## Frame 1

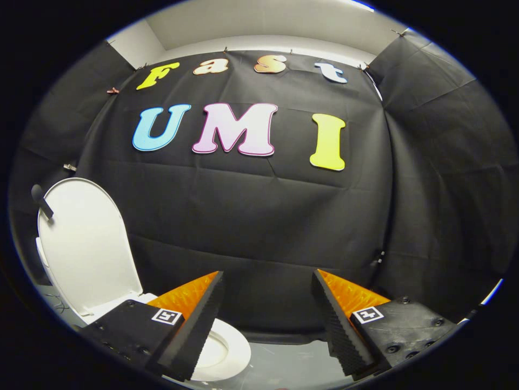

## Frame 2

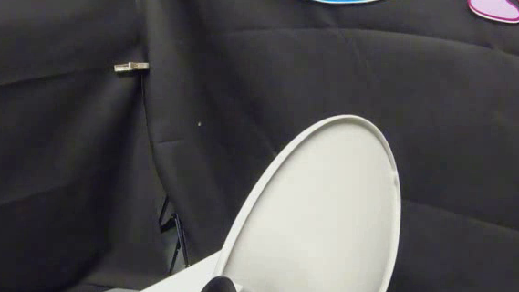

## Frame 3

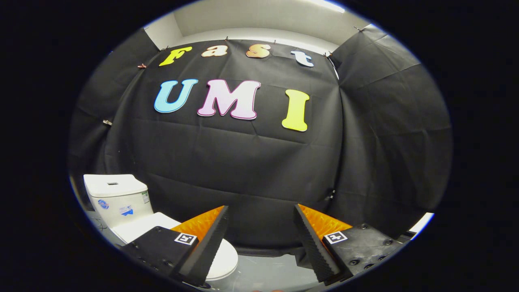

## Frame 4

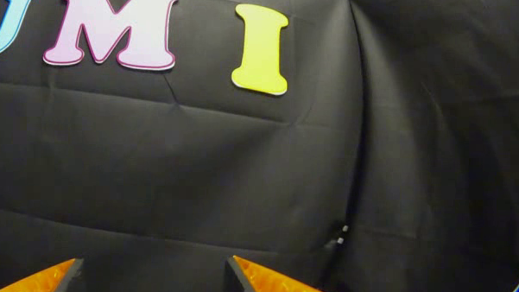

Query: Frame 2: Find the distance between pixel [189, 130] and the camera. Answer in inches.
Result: 37 inches
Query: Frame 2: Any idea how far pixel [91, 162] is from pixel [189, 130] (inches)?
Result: 13 inches
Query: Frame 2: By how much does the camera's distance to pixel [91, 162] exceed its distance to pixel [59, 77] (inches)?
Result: 5 inches
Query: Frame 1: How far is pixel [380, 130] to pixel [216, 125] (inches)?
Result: 33 inches
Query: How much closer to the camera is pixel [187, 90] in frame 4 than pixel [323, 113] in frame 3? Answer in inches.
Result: 5 inches
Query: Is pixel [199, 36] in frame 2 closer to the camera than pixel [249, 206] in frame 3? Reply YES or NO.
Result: NO
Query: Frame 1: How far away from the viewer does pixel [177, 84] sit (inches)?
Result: 32 inches
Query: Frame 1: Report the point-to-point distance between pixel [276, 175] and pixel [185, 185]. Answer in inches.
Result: 15 inches
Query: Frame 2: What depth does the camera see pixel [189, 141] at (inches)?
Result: 38 inches
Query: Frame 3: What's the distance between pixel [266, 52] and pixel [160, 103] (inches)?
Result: 39 inches
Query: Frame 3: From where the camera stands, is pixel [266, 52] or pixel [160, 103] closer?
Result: pixel [160, 103]
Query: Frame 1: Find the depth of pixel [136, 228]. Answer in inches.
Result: 26 inches
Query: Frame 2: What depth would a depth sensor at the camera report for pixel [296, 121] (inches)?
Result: 29 inches
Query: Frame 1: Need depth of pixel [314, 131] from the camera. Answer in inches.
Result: 29 inches
